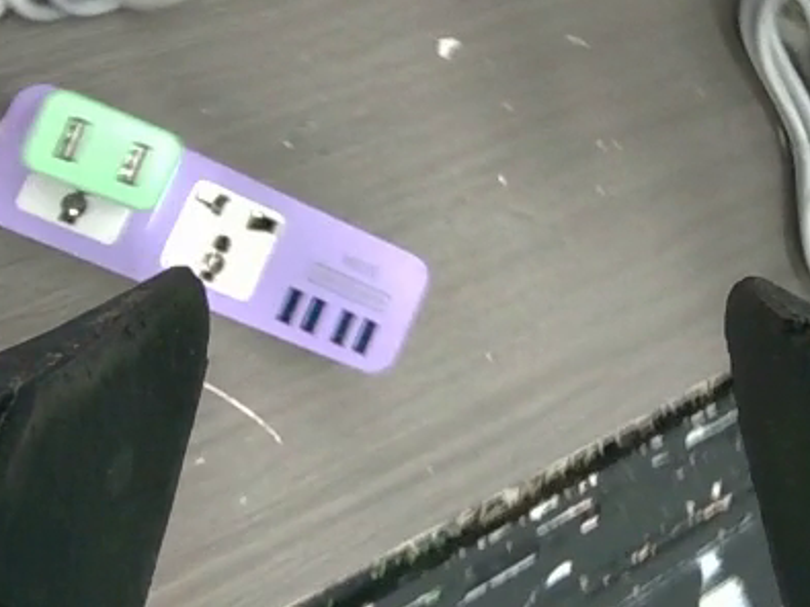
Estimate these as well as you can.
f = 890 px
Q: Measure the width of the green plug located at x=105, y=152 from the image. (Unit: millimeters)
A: 25 mm
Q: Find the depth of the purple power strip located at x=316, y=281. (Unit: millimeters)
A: 325 mm
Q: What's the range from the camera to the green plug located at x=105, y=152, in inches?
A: 10.0 in
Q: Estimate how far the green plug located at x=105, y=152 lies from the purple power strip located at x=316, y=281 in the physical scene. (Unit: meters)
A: 0.097 m
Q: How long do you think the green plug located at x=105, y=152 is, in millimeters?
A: 39 mm
